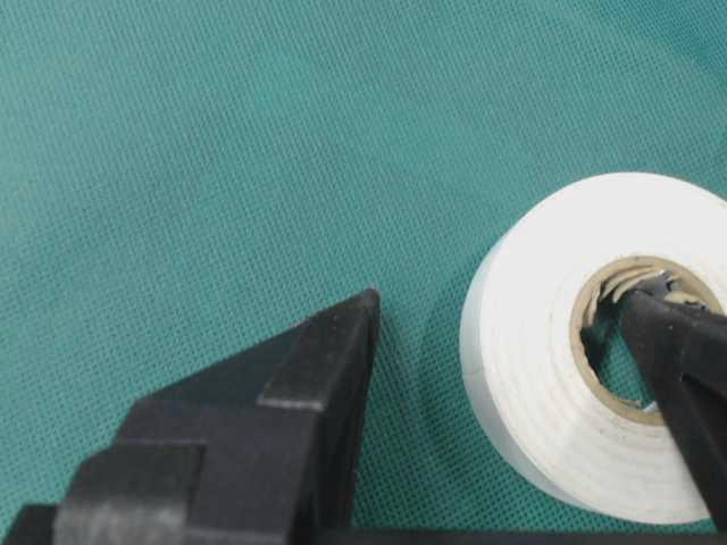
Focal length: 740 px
(1) I need to know: is the spot at pixel (x=510, y=336) over 300 mm from the camera?
Solution: nope
(2) Depth reading at the spot at pixel (x=302, y=148)? Answer in mm. Leave out the unit.
Solution: 179
(3) Estimate the distance between the camera and the spot at pixel (x=220, y=346). Answer in mm. Leave out the unit.
Solution: 171
(4) Looking at this photo, what's the depth of the spot at pixel (x=437, y=246)? Answer in mm. Leave out the unit.
Solution: 178
(5) Tell me how far into the scene the spot at pixel (x=41, y=377) sits, measured from the camera. Answer in mm. Leave out the unit.
Solution: 168
